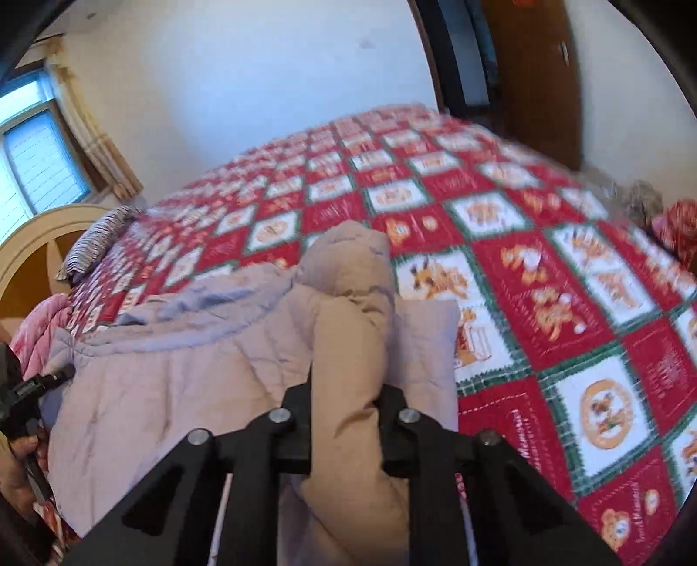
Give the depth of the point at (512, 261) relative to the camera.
21.4 cm.
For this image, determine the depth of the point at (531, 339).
16.1 cm.
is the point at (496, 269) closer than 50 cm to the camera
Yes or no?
Yes.
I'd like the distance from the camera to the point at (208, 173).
109.7 cm.
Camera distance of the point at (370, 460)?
6.6 cm.
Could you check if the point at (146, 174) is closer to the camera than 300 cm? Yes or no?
Yes.
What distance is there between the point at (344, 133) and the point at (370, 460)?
87.0 cm.
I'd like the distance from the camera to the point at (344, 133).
72.9 cm.
